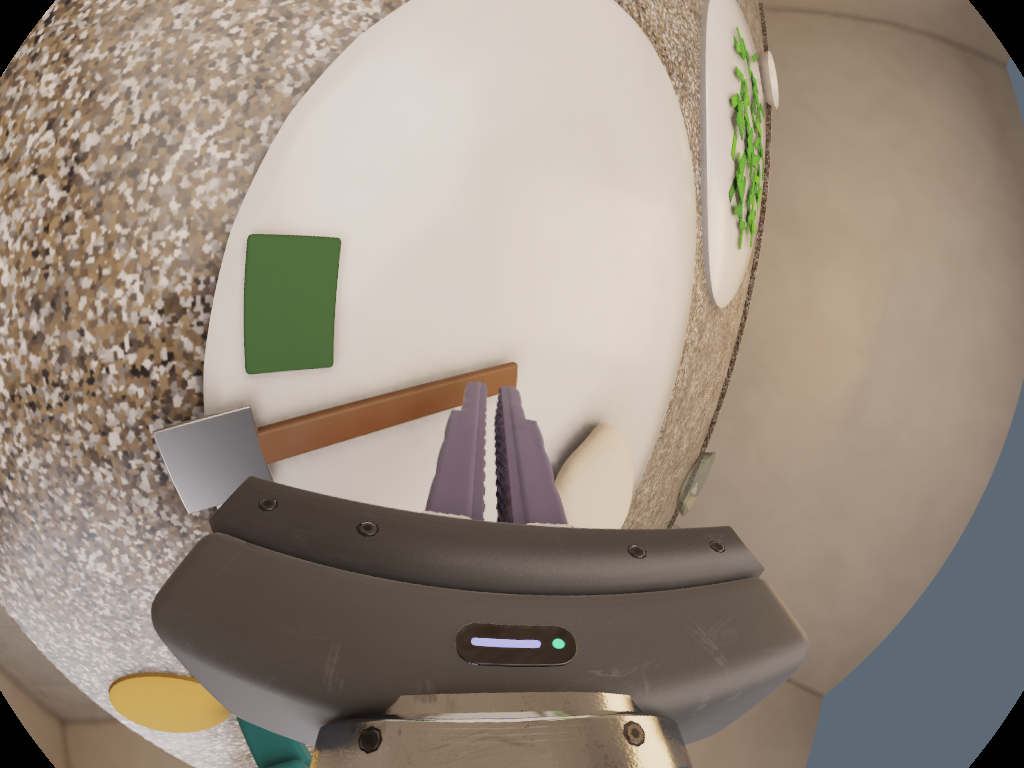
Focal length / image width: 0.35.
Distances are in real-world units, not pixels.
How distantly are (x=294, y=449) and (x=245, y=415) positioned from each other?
0.035 m

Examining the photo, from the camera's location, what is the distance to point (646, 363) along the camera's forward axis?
18.69 inches

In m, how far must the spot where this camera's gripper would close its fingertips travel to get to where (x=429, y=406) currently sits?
0.045

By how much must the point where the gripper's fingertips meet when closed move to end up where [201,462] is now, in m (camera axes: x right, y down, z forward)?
(-0.150, 0.030, -0.072)

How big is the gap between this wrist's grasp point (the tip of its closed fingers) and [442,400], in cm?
4.2

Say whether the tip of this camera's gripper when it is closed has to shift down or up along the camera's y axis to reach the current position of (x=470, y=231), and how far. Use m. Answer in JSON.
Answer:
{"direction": "up", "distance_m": 0.108}

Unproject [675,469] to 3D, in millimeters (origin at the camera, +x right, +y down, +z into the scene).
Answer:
(488, 255, 978)

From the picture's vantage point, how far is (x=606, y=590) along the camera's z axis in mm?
61

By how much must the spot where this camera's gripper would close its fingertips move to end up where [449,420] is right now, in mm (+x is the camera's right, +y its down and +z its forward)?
(-14, 4, -60)

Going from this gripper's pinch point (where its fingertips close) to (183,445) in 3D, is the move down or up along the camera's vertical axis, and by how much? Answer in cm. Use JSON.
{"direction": "down", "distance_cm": 2.0}

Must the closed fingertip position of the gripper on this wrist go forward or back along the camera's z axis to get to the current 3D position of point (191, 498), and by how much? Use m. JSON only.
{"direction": "back", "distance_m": 0.074}

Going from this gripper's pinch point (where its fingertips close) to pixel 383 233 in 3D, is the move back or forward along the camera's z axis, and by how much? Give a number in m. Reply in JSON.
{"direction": "back", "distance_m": 0.031}

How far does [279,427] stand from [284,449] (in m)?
0.014

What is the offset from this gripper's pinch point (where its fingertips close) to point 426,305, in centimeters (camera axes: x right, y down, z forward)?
(-4.0, -5.9, 0.4)

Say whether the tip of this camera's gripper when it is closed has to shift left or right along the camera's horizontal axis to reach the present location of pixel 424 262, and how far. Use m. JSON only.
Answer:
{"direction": "left", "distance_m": 0.039}

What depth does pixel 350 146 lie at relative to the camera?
0.474 feet

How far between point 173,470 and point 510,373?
232mm

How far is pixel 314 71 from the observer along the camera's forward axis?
12.3cm

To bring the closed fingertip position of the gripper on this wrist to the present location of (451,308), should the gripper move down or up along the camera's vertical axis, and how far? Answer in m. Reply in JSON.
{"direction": "up", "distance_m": 0.060}

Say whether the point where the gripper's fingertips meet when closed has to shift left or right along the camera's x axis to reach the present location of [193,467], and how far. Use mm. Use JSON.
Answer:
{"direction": "left", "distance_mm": 154}
